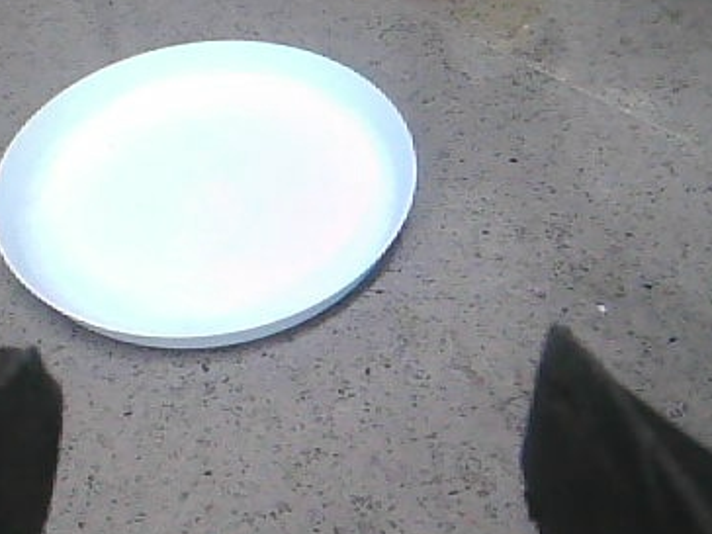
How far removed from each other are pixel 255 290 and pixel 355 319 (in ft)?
0.14

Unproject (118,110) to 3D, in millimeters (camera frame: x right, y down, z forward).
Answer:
(-116, -77, 460)

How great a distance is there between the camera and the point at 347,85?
1.494ft

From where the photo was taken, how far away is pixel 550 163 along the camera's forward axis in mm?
438

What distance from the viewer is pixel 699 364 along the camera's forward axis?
0.37m

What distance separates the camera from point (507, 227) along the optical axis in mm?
412

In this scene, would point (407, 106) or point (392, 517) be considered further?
point (407, 106)

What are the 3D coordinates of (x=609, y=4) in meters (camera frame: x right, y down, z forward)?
(0.135, -0.140, 0.516)

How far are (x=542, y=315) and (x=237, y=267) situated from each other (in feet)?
0.41

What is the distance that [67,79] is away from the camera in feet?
1.60

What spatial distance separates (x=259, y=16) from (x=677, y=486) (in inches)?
18.52

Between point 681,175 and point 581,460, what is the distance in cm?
35.4

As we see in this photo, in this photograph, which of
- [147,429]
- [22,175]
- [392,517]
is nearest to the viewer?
[392,517]

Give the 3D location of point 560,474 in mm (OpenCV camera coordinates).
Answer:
(22, 22, 107)

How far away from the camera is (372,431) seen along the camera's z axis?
1.146 ft

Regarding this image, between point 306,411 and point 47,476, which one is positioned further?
point 306,411

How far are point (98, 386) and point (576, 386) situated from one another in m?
0.29

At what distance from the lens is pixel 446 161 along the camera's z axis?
17.31 inches

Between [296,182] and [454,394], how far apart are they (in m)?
0.13

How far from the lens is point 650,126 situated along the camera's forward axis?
451mm

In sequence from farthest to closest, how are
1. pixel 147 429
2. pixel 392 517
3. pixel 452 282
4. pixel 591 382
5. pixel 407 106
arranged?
pixel 407 106, pixel 452 282, pixel 147 429, pixel 392 517, pixel 591 382

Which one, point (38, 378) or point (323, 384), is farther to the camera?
point (323, 384)

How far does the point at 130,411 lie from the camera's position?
1.168ft
